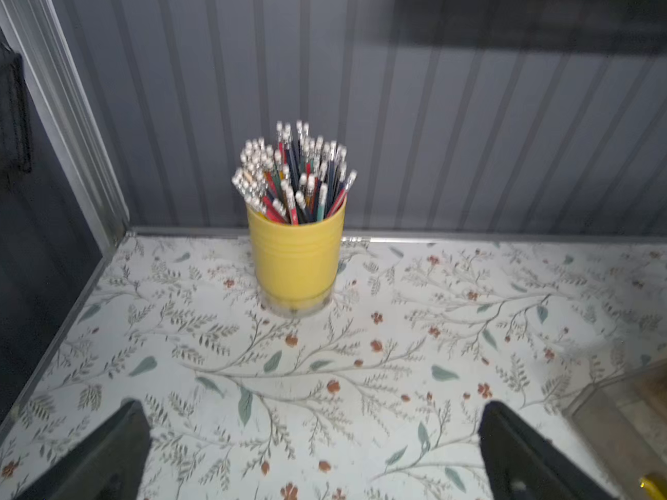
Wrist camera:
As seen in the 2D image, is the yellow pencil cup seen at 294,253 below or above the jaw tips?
above
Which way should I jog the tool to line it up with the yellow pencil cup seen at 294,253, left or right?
left
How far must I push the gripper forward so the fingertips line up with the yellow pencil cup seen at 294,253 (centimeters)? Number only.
25.3
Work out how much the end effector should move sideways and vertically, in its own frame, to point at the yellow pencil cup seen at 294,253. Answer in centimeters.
left 1.9 and down 10.7
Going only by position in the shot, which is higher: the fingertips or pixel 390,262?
pixel 390,262
